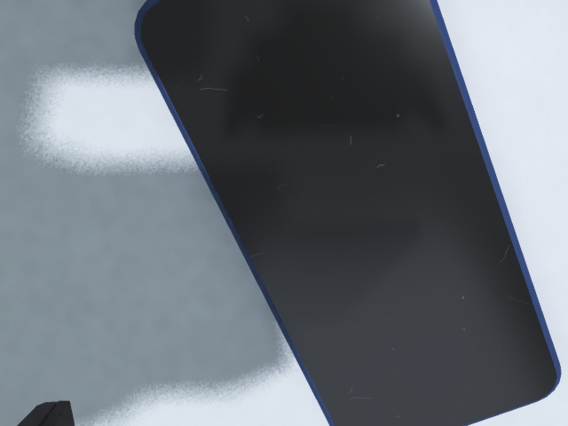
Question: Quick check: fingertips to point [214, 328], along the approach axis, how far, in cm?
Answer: 9.4 cm

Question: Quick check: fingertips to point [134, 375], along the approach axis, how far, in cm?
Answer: 9.3 cm

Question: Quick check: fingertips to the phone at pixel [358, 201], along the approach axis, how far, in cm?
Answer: 8.7 cm

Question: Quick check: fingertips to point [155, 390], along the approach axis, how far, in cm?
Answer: 9.3 cm

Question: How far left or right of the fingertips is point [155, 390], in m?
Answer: left: 0.060 m

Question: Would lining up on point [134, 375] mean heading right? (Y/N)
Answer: N

